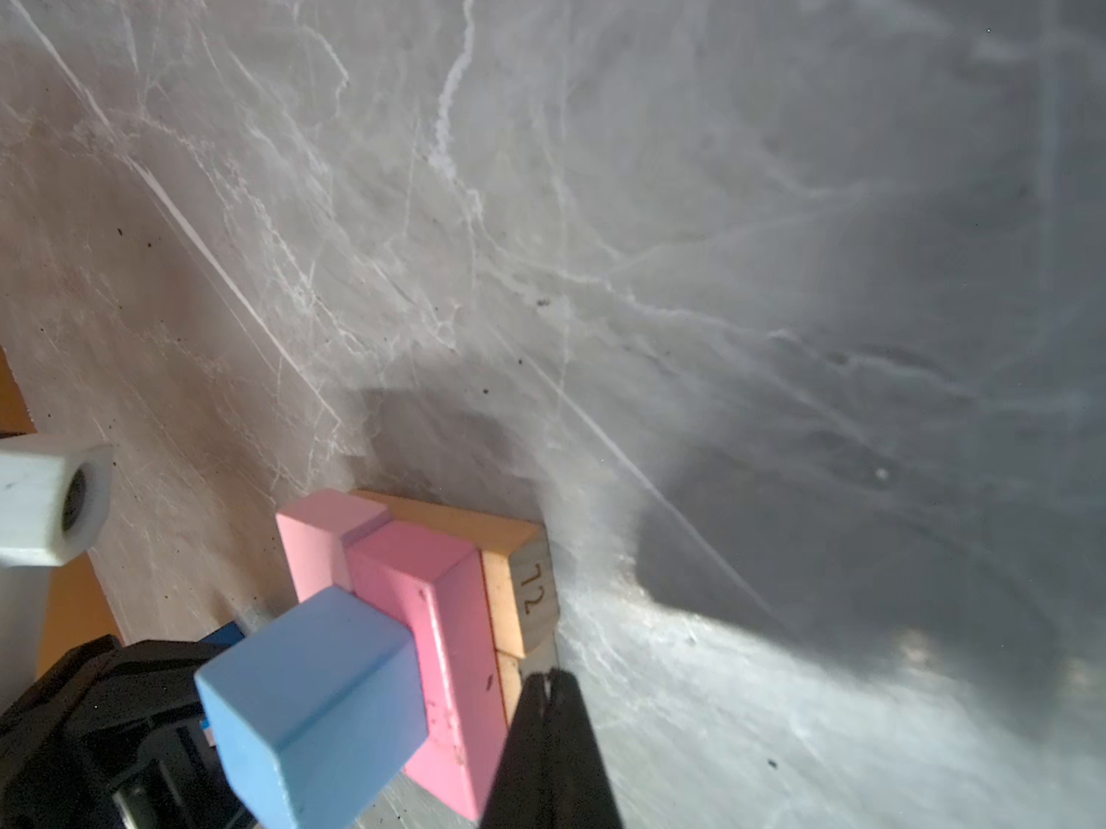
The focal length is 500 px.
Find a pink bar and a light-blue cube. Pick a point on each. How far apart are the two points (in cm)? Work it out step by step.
Pink bar: pixel (415, 568), depth ~ 10.4 cm
Light-blue cube: pixel (312, 697), depth ~ 9.4 cm
Difference across the image ~ 2.7 cm
Depth difference = 10.4 - 9.4 = 1.0 cm
Distance = sqrt(difference across the image**2 + depth difference**2) = sqrt(2.7**2 + 1.0**2) = 2.9 cm
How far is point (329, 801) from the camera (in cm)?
9.4
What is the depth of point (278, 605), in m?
0.226
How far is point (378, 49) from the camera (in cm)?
10.5
